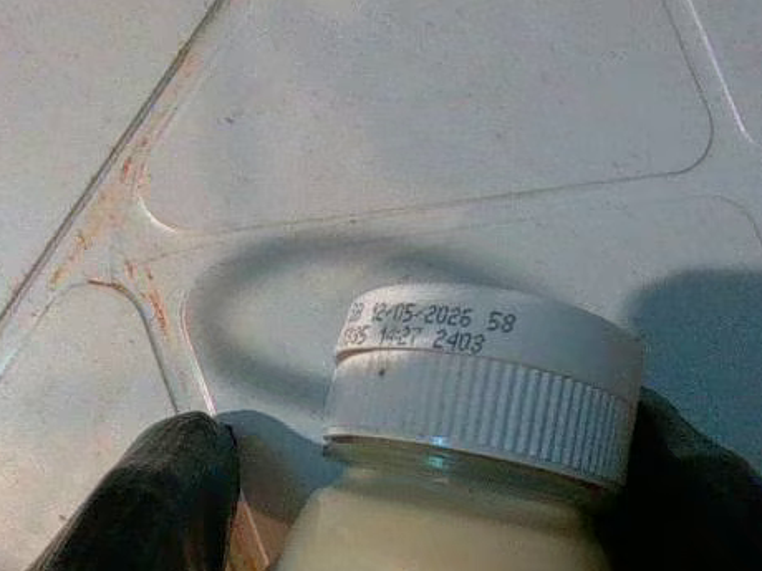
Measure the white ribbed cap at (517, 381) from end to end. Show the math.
Real span ~ 3.6 cm
Endpoints: (337, 350), (634, 402)
Apparent span = sqrt((634 - 337)**2 + (402 - 350)**2) = 302 px
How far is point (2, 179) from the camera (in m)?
0.106
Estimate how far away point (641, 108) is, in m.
0.116
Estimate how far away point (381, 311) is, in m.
0.081
